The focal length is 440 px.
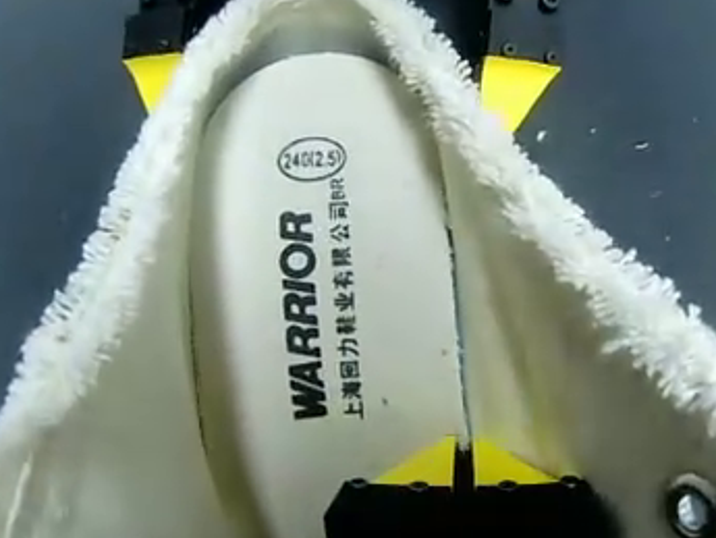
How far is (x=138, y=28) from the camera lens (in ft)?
0.336

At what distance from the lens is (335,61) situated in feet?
0.355

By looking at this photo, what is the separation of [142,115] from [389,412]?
0.418 ft

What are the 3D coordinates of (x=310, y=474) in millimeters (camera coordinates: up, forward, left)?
(-49, 98, 14)

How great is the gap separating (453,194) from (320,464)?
2.78 inches

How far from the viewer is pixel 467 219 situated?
91 millimetres

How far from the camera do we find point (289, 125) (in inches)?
4.25

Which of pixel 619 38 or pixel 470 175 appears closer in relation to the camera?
pixel 470 175

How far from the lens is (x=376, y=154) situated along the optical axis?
0.107 metres

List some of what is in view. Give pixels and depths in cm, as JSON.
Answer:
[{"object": "insole", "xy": [328, 316], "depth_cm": 10.3}]

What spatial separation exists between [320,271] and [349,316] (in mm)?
13

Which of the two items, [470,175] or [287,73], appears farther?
[287,73]

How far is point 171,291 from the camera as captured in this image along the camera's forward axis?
0.278 feet

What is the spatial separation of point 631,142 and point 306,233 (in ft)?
0.374

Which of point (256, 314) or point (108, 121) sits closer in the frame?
point (256, 314)

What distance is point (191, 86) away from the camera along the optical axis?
0.089 metres

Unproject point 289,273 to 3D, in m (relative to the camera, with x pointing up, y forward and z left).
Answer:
(-0.001, 0.105, 0.017)

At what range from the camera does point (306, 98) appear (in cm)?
10.8
